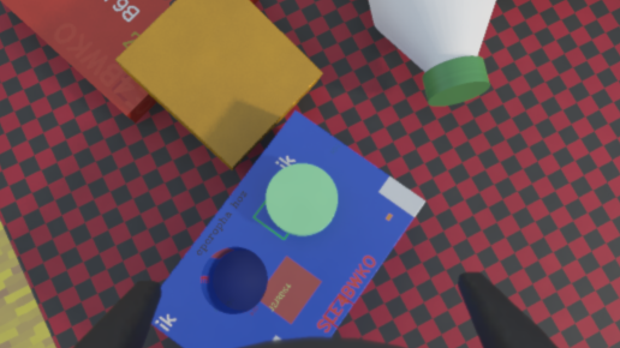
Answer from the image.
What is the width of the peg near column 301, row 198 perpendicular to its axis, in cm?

3.1 cm

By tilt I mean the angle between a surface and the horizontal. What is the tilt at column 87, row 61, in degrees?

0 deg

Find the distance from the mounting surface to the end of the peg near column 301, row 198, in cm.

0.8 cm

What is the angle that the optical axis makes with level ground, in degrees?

78 deg

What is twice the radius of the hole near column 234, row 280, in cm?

3.0 cm

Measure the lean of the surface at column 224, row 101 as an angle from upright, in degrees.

77 deg

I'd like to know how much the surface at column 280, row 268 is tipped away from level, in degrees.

0 deg

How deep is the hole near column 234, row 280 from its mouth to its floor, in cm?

2.7 cm

